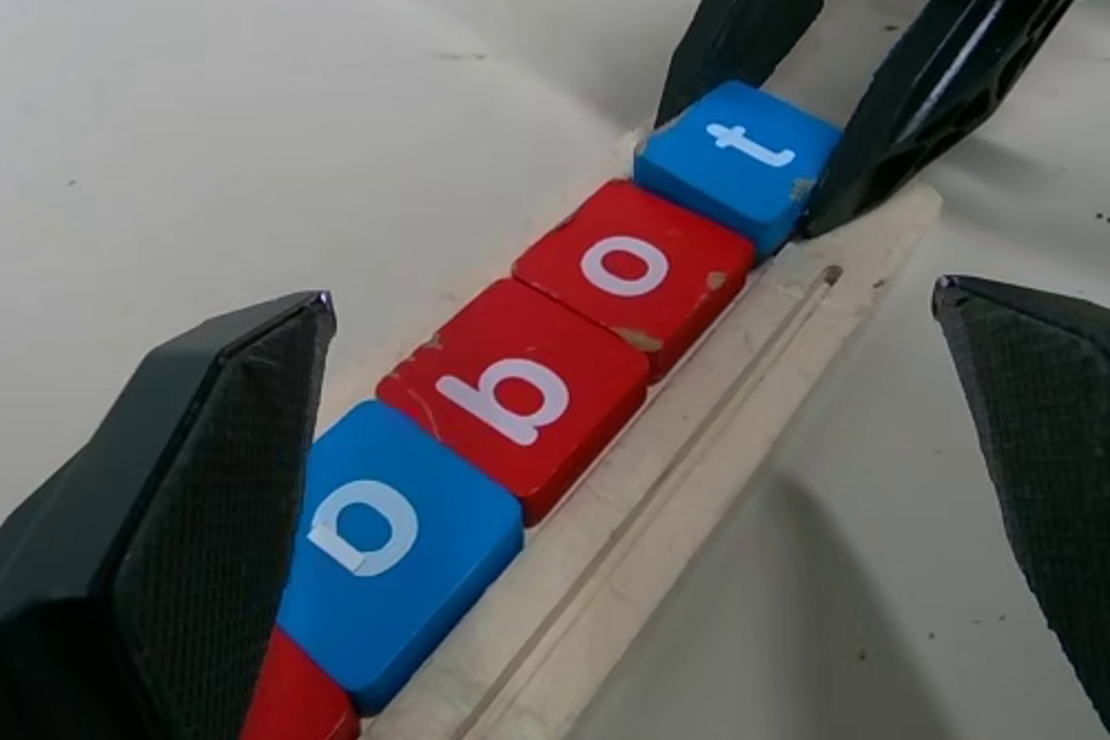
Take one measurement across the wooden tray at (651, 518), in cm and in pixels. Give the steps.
True span ~ 1.8 cm
Edges: (593, 467), (694, 555)
Span in pixels = sqrt((694 - 593)**2 + (555 - 467)**2) = 134 px
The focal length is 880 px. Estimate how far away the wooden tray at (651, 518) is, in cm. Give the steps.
Depth = focal length * true span / span in pixels = 880 * 1.8 / 134 = 11.8 cm
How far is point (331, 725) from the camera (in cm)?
9.6
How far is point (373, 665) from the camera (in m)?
0.100
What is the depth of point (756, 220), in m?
0.148
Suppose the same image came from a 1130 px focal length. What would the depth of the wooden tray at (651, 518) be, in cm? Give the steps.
Depth = focal length * true span / span in pixels = 1130 * 1.8 / 134 = 15.2 cm
